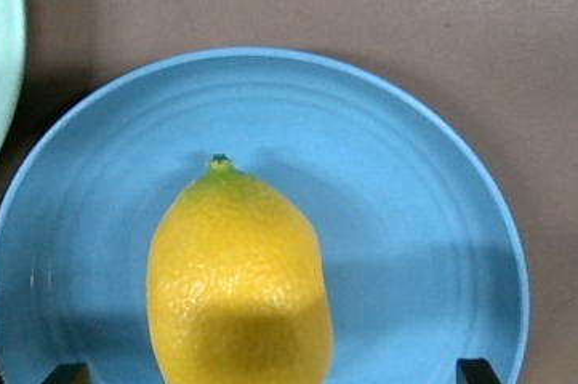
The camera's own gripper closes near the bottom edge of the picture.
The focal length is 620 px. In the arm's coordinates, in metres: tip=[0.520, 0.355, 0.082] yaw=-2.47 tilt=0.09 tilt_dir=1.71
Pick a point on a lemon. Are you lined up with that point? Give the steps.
Lemon: pixel (239, 309)
Where the gripper would land: (282, 329)
Gap right in the picture: about -0.012 m
Gap up in the picture: about 0.007 m
Picture right, in the arm's axes = (cos(yaw), sin(yaw)) = (cos(-2.47), sin(-2.47)) = (-0.783, -0.622)
Picture up, in the arm's axes = (-sin(yaw), cos(yaw)) = (0.622, -0.783)
Move = gap right * picture right + gap up * picture up = -0.012 * (-0.783, -0.622) + 0.007 * (0.622, -0.783) = (0.014, 0.002) m
Goal = tip + move = (0.520, 0.355) + (0.014, 0.002) = (0.534, 0.357) m
Distance to move = sqrt(0.014^2 + 0.002^2) = 0.014 m
Lined up (within 0.02 m)? 0.014 < 0.02, so yes
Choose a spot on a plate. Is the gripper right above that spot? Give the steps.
Plate: pixel (425, 268)
Where the gripper would land: (282, 329)
Gap right in the picture: about 0.049 m
Gap up in the picture: about -0.002 m
Picture right, in the arm's axes = (cos(yaw), sin(yaw)) = (cos(-2.47), sin(-2.47)) = (-0.783, -0.622)
Picture up, in the arm's axes = (-sin(yaw), cos(yaw)) = (0.622, -0.783)
Move = gap right * picture right + gap up * picture up = 0.049 * (-0.783, -0.622) + (-0.002) * (0.622, -0.783) = (-0.040, -0.029) m
Goal = tip + move = (0.520, 0.355) + (-0.040, -0.029) = (0.480, 0.326) m
Distance to move = sqrt((-0.040)^2 + (-0.029)^2) = 0.049 m
Lined up (within 0.02 m)? 0.049 >= 0.02, so no
